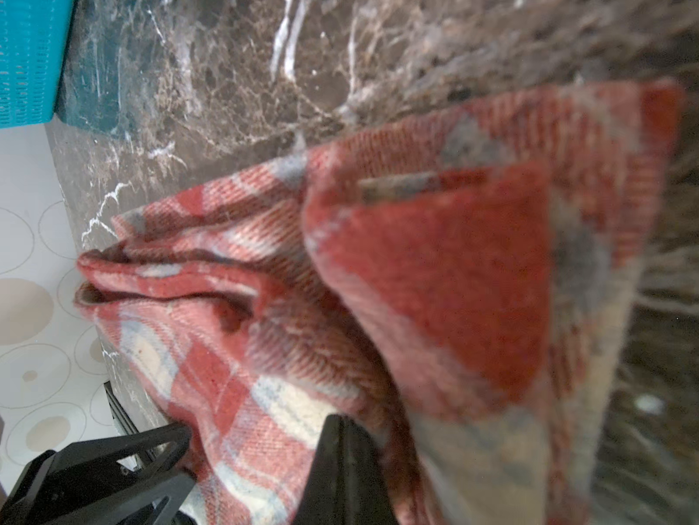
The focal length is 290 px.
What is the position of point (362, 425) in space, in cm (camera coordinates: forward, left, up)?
(8.2, -0.4, -4.2)

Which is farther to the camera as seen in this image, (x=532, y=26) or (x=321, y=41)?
(x=321, y=41)

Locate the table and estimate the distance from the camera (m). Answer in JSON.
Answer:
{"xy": [243, 68], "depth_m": 0.121}

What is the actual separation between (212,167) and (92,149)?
0.25 meters

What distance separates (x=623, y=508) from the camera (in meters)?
0.07

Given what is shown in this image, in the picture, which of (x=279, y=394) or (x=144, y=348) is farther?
(x=144, y=348)

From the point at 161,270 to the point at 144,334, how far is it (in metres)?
0.05

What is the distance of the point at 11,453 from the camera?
496 millimetres

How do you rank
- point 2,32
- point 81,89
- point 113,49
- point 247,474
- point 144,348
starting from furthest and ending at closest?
point 81,89 > point 2,32 > point 113,49 > point 144,348 > point 247,474

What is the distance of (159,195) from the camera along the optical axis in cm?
20.6

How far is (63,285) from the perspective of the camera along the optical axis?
52.4 centimetres

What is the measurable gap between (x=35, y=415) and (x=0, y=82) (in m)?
0.53

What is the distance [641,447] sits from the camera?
6.4 cm

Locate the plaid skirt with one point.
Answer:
(425,281)

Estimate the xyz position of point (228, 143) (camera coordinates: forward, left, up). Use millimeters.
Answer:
(139, 58, 53)

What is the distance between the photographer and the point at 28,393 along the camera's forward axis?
50.6 centimetres

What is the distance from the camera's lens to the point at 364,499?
61 millimetres

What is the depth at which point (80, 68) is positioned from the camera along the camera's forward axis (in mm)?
267

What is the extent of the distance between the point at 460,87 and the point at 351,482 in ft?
0.30
